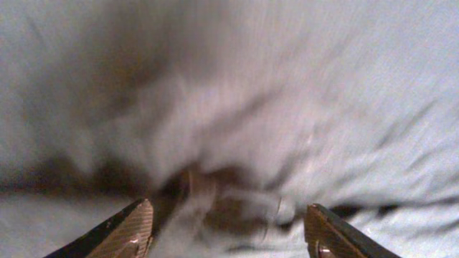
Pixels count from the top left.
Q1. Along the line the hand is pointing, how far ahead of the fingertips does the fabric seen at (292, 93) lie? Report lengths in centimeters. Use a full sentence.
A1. Projected onto the approach axis, the distance from the fingertips to the fabric seen at (292, 93) comes to 6.7 centimeters.

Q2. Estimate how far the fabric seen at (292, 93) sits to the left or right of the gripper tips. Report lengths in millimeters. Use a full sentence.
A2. To be in line with the fabric seen at (292, 93), the fingertips should slide 39 millimeters to the right.

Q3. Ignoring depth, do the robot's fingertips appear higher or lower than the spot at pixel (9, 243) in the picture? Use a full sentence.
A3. In the picture, the robot's fingertips appear higher than the spot at pixel (9, 243).

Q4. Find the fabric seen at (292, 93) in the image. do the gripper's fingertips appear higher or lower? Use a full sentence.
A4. In the image, the gripper's fingertips appear lower than the fabric seen at (292, 93).

